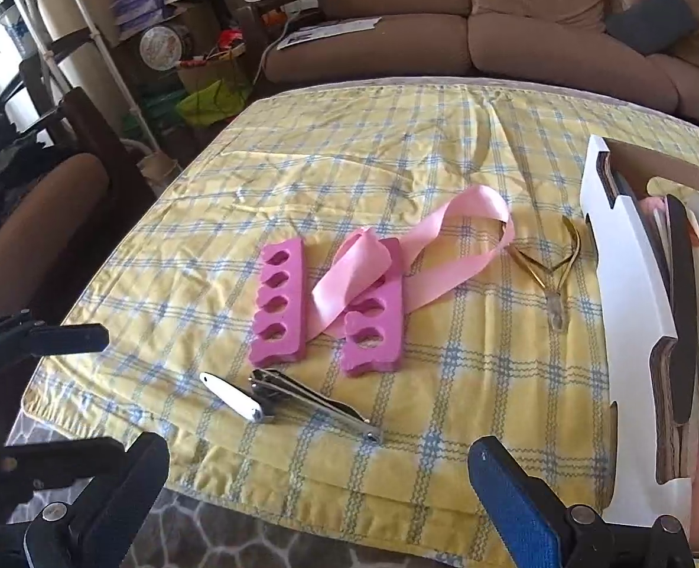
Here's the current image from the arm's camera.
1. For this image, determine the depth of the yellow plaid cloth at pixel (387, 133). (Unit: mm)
344
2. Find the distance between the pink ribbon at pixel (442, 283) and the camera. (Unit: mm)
202
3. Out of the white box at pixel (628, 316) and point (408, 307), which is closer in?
white box at pixel (628, 316)
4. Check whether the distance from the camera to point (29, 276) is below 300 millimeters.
No.
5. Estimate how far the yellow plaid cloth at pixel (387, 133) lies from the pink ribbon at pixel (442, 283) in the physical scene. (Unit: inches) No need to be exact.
8
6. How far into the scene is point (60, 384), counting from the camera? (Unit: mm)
211
